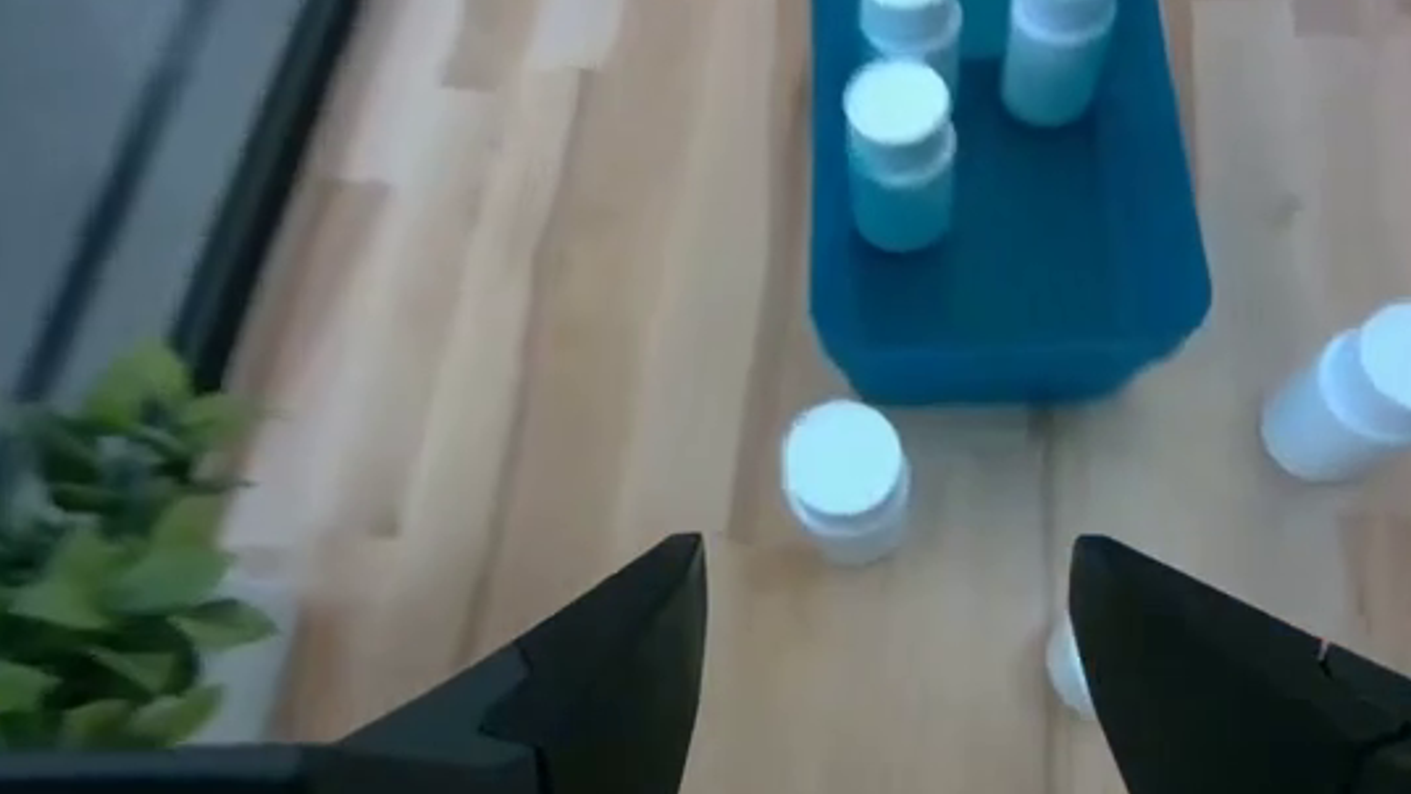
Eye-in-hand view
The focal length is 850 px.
Suppose the gripper picks items starting from the bottom of the frame and working up. Which of the white bottle cap at (897,9) or the round cap at (844,464) does it pick first?
Answer:
The round cap.
Pulling a blind down over this picture from the top, which disappears first: the round cap at (844,464) or the white bottle cap at (897,9)?
Answer:
The white bottle cap.
Sliding the camera sideways to get the teal basket at (1054,298) out of the shot quickest, which way should it move, right or left?
Answer:
Left.
